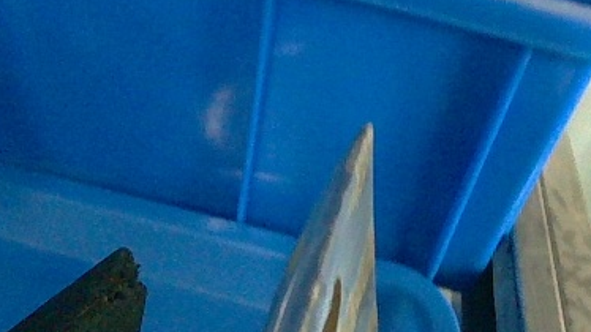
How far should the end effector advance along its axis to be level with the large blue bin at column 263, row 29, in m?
Something like 0.150 m.
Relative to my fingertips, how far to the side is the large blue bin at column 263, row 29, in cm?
4.4 cm left, approximately.
